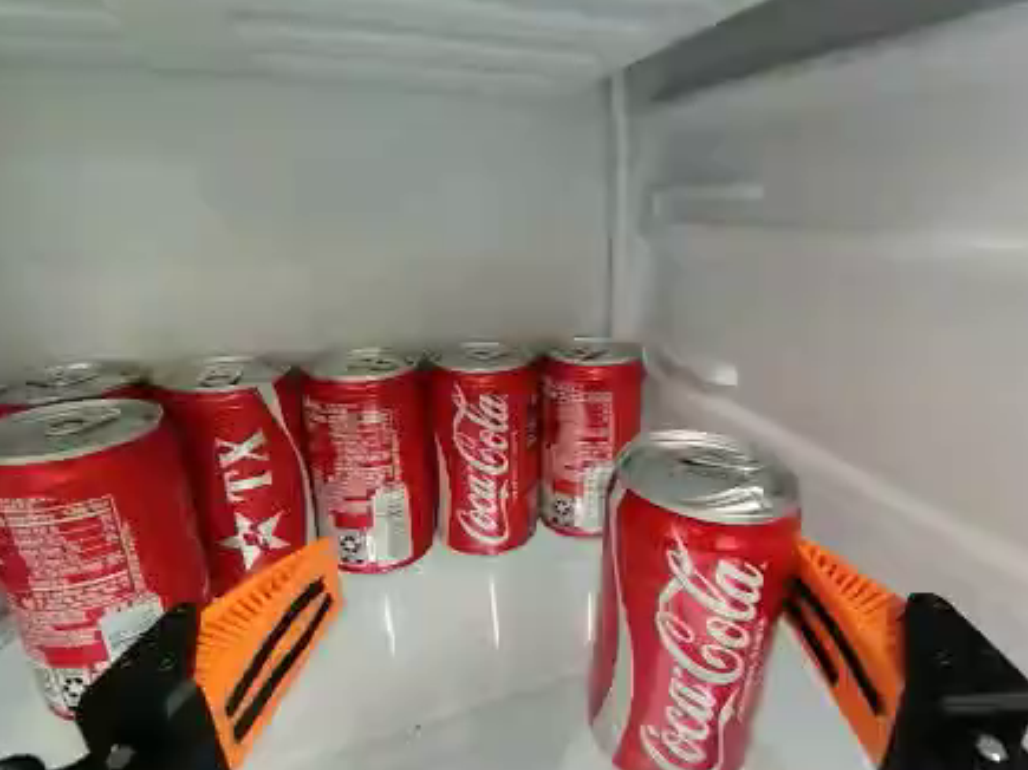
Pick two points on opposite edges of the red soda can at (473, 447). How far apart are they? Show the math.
True size ≈ 5.1 cm
Edges: (437, 449), (538, 446)
Size in the image = sqrt((538 - 437)^2 + (449 - 446)^2) = 101 px
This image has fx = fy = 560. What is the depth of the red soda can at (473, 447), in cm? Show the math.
Distance from the camera = focal length * true size / size in the image = 560 * 5.1 / 101 = 28.3 cm
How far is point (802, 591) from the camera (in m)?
0.16
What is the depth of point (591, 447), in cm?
29.4
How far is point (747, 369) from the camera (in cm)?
26.1
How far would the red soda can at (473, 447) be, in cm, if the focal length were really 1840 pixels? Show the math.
Distance from the camera = focal length * true size / size in the image = 1840 * 5.1 / 101 = 92.9 cm
